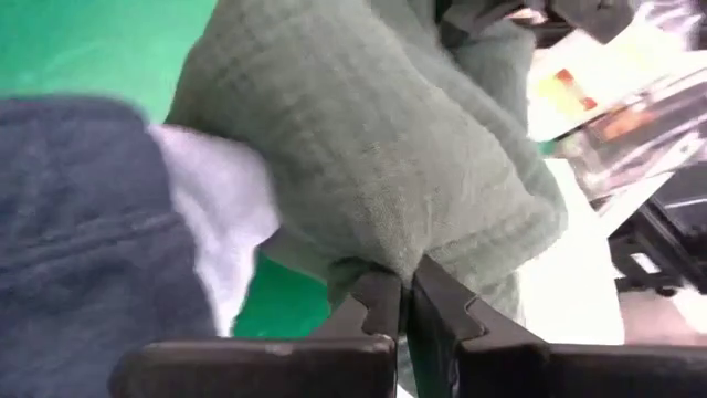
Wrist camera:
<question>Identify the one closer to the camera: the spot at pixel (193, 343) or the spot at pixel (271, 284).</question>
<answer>the spot at pixel (193, 343)</answer>
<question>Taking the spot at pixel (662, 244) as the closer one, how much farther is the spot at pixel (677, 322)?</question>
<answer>164.5cm</answer>
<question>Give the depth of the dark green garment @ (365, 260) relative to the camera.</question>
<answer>9.4cm</answer>
